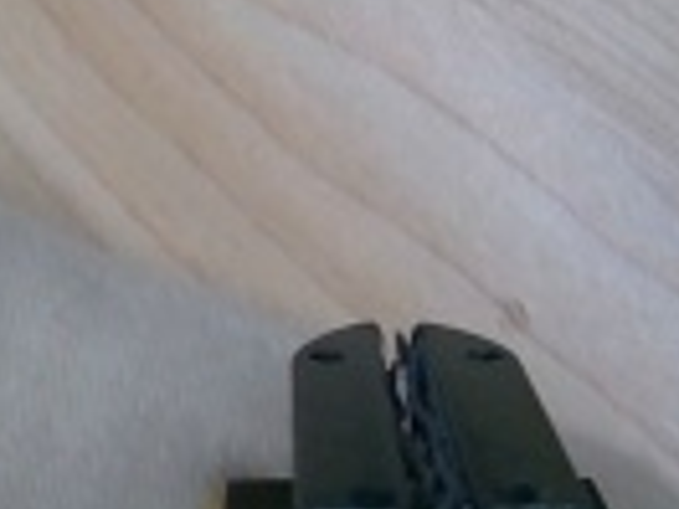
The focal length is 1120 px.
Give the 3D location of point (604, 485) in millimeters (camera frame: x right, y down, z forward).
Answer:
(31, 27, 131)

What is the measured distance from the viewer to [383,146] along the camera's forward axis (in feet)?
0.488

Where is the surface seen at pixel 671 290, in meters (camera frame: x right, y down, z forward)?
(0.041, 0.005, 0.140)

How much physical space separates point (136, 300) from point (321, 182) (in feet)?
0.094

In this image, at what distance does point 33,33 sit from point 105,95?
0.049 ft

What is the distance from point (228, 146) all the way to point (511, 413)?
0.240ft

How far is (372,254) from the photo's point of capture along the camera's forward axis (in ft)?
0.470

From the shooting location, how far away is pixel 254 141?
0.150 meters

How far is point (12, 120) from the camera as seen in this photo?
0.153m

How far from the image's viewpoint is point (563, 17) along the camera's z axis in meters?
0.155

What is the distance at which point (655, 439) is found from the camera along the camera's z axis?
0.133 meters

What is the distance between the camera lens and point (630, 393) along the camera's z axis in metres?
0.135

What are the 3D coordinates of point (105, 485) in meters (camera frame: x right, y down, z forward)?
(-0.024, 0.023, 0.110)

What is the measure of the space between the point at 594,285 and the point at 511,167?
19 mm

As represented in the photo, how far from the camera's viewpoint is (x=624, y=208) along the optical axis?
0.144 meters

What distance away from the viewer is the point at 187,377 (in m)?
0.121
